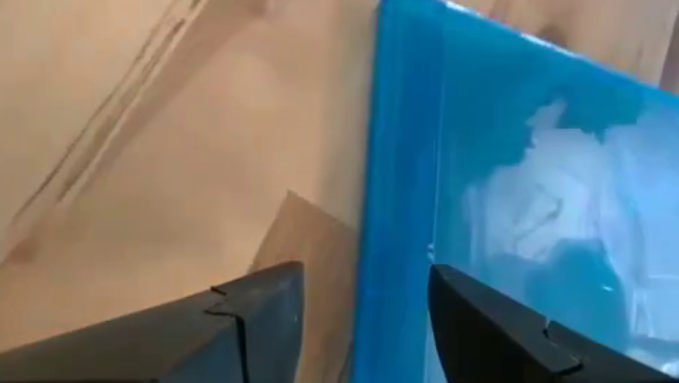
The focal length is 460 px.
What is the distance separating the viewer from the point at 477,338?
7.9 centimetres

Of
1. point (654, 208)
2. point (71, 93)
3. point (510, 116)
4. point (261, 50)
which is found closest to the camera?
point (71, 93)

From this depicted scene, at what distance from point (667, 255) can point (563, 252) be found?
6.0cm

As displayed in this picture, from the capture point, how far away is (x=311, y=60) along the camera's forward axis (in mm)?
134

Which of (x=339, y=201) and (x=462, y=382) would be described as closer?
(x=462, y=382)

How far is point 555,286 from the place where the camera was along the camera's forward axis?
0.508ft

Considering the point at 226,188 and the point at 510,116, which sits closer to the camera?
the point at 226,188

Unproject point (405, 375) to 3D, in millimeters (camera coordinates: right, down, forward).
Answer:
(18, 51, 125)

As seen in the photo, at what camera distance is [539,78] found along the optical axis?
16.2 centimetres

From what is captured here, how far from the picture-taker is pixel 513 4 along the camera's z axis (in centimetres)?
17.5

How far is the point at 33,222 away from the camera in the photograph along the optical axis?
98 millimetres

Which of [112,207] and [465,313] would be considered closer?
[465,313]

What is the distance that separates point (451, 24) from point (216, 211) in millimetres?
95

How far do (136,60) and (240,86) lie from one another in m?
0.026

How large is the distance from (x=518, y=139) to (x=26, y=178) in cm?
14.2

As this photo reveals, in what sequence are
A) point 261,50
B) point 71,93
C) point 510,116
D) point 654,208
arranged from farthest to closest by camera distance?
point 654,208, point 510,116, point 261,50, point 71,93

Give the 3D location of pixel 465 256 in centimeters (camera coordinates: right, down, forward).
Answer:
(3.8, 2.0, 13.9)

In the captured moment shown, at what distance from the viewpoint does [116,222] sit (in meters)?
0.106

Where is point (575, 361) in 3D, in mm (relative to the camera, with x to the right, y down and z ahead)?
(32, 23, 61)

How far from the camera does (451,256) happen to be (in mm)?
137

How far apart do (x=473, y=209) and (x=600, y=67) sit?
0.281 feet

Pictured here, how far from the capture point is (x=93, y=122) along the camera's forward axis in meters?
0.106

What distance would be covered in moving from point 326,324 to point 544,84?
112mm
